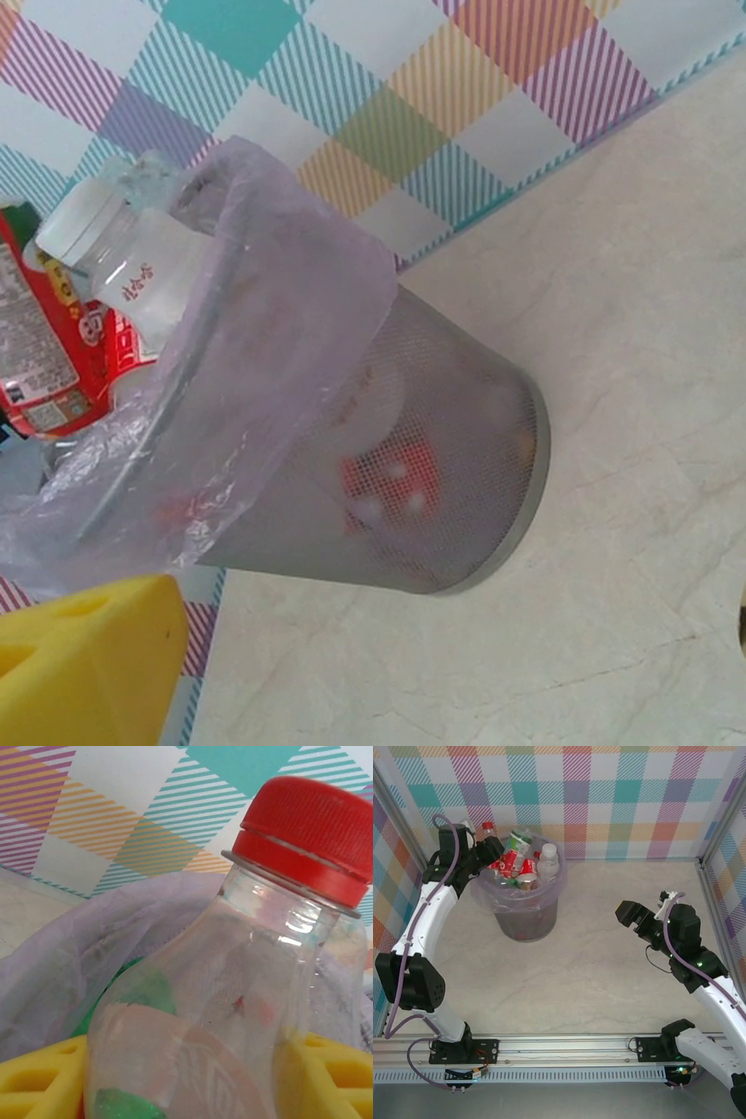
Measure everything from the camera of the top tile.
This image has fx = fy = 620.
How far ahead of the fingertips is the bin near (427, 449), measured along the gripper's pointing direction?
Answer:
About 26.8 centimetres
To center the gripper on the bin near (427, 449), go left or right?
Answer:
Left
